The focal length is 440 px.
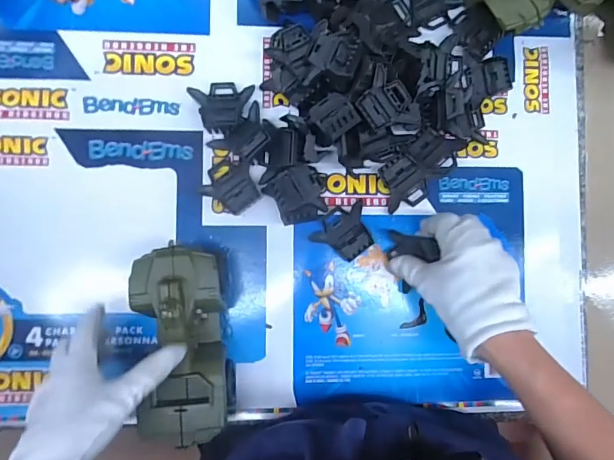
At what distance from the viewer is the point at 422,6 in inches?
19.11

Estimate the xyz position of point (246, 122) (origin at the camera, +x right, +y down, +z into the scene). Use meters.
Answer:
(-0.064, -0.115, 0.483)

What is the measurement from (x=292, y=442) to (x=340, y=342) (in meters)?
0.13

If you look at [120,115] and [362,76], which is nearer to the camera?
[362,76]

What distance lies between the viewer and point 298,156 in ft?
1.48

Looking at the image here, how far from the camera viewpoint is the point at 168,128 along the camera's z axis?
49.4 cm

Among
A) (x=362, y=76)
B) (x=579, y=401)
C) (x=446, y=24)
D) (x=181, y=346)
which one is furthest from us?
(x=446, y=24)

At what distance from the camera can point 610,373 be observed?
0.48 metres

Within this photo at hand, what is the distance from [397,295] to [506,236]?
0.462 feet

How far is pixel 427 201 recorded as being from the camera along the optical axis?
0.48m

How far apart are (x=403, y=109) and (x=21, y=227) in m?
0.42

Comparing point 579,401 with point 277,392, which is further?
point 277,392

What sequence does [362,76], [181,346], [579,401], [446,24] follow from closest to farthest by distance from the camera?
[579,401] → [181,346] → [362,76] → [446,24]

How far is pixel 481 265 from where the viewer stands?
0.39m

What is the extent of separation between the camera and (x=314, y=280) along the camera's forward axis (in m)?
0.48

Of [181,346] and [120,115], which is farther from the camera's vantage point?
[120,115]

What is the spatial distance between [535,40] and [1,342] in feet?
2.18

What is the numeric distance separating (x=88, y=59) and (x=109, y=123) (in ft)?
0.23

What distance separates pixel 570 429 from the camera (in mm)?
321

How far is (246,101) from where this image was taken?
0.48 metres

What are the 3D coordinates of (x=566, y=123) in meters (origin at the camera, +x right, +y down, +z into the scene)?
(0.295, -0.121, 0.483)

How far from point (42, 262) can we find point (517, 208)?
52.2 centimetres

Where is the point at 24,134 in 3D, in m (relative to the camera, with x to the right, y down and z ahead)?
(-0.293, -0.100, 0.490)
